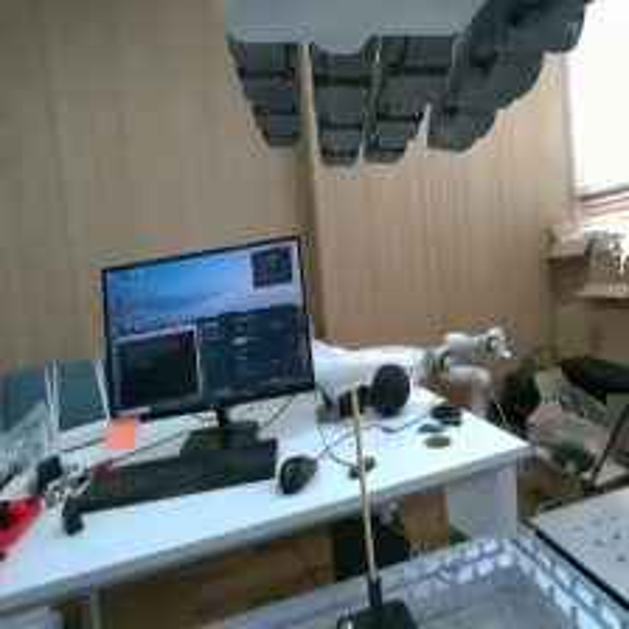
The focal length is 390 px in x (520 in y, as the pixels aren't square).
Work out how far the white table near <268, 509> is from the spot at <304, 607>. [mm] Number only.
Answer:
331
I'd like the distance from the camera to the monitor near <209, 327>. [mm] Number only.
Answer:
1039
